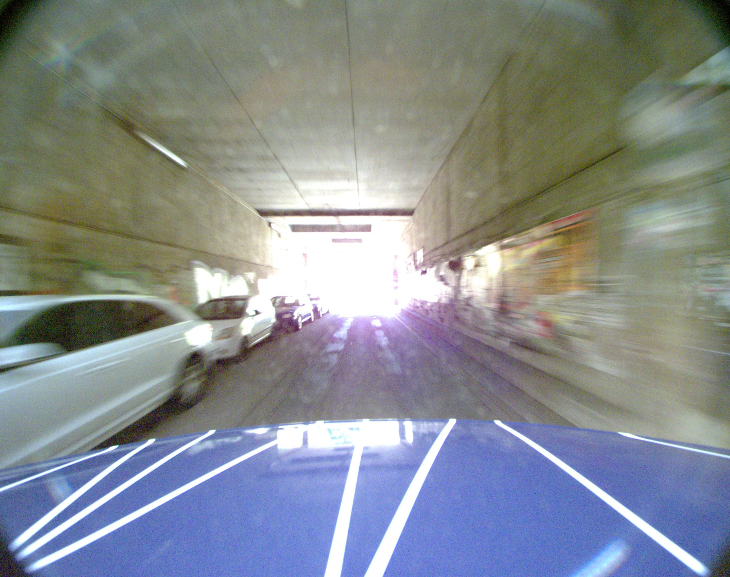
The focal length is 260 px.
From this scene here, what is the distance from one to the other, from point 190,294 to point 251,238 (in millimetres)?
4593

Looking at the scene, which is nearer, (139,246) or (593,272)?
(593,272)

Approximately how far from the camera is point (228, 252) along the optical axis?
929 cm

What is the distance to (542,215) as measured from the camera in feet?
10.8

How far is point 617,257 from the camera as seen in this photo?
232cm

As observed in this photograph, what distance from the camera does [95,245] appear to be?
4678 mm

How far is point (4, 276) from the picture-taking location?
3.46m

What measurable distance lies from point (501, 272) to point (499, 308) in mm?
593

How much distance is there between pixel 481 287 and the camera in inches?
200

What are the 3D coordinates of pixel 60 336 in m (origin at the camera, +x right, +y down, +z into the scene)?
(-2.62, 0.39, 2.20)

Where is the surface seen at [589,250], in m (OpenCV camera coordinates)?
(2.25, -0.42, 2.59)

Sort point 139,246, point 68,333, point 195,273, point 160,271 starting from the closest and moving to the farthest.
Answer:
point 68,333
point 139,246
point 160,271
point 195,273

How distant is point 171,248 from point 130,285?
1562 millimetres

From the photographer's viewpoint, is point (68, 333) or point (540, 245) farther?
point (540, 245)

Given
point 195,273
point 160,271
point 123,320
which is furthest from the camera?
point 195,273

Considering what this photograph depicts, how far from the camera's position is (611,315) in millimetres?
2370

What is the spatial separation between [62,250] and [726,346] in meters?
14.6

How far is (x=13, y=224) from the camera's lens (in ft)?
11.8

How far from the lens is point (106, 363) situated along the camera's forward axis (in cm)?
243

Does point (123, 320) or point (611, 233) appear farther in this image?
point (123, 320)

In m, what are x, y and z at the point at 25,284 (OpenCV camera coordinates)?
(-4.89, -0.10, 3.68)

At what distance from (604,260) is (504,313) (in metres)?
1.85

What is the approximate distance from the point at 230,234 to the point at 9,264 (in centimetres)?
620
